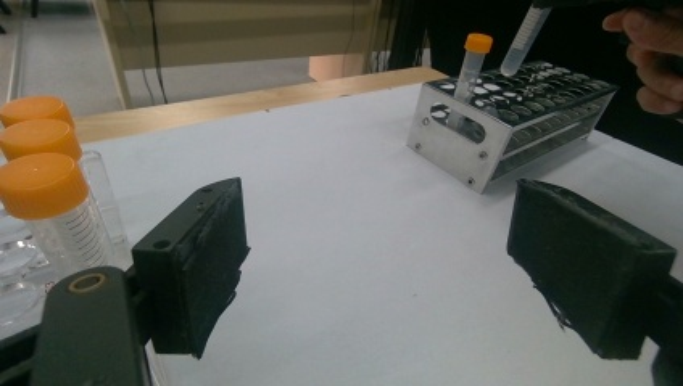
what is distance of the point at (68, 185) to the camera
10.5 centimetres
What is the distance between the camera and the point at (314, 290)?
22.9 centimetres
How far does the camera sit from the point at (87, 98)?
181.4 centimetres
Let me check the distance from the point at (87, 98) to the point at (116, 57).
72.8 centimetres
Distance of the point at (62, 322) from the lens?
5.2 centimetres
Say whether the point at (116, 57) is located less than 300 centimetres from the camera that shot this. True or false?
true
